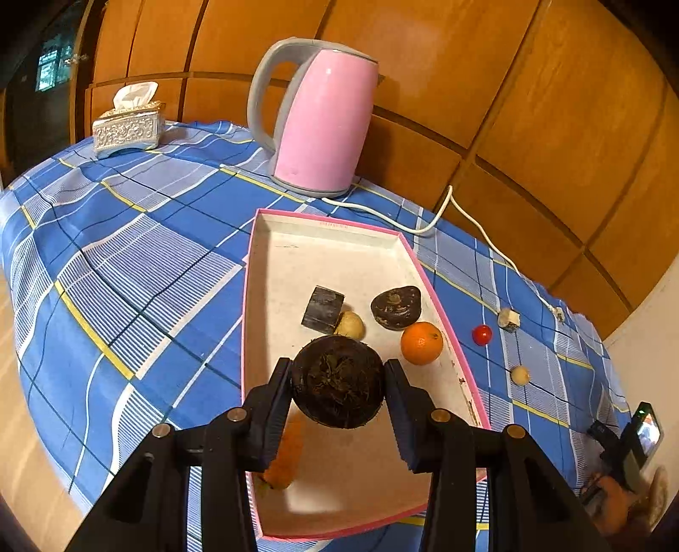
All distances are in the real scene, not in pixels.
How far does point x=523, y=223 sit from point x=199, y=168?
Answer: about 66.8 centimetres
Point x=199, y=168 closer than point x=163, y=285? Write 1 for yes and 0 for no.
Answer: 0
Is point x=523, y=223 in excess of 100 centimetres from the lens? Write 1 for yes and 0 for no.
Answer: 0
